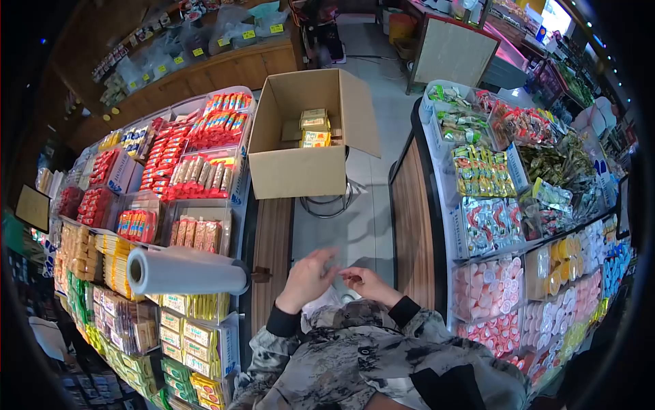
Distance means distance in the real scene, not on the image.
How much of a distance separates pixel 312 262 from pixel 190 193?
553 millimetres

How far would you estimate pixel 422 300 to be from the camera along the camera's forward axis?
77.1cm

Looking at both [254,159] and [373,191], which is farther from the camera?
[373,191]

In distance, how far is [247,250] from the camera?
0.703 m

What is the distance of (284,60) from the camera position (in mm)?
1474

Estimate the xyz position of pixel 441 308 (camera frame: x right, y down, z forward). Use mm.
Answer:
(415, 383, 590)

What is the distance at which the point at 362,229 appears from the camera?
55.00 inches

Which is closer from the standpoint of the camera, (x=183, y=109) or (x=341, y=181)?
(x=341, y=181)

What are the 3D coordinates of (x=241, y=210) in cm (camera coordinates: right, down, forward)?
(-32.1, 3.6, 76.5)

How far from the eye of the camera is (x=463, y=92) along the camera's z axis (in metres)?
0.775

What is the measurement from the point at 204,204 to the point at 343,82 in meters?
0.676

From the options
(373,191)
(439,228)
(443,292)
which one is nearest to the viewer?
(443,292)

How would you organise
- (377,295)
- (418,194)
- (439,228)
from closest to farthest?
(377,295) < (439,228) < (418,194)

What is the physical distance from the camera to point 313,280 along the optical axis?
1.085 feet

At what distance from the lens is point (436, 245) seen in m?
0.687

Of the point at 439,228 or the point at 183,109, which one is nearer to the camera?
the point at 439,228

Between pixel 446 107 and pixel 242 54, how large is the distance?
1641 millimetres

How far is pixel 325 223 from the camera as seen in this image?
4.755 feet

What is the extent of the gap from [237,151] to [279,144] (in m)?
0.261

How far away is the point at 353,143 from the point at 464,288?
0.583 m

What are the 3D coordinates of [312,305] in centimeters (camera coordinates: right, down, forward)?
(-4.1, 34.4, 63.2)

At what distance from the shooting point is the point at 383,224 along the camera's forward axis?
140.1 centimetres

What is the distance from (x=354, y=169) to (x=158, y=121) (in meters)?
1.366
